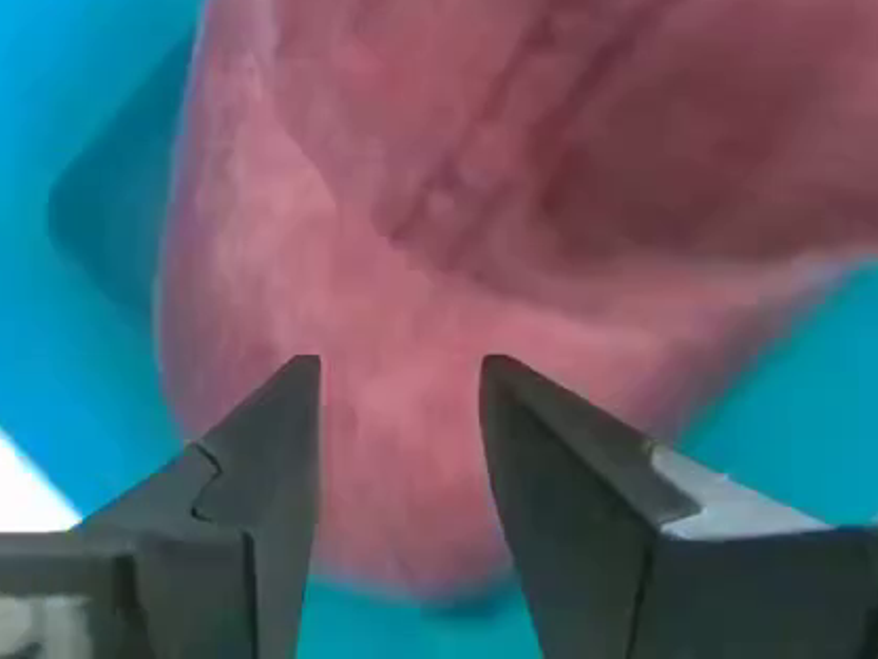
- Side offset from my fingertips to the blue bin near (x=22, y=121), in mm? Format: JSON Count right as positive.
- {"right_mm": -98}
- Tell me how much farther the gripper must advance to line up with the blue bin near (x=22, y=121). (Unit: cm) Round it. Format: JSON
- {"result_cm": 9}
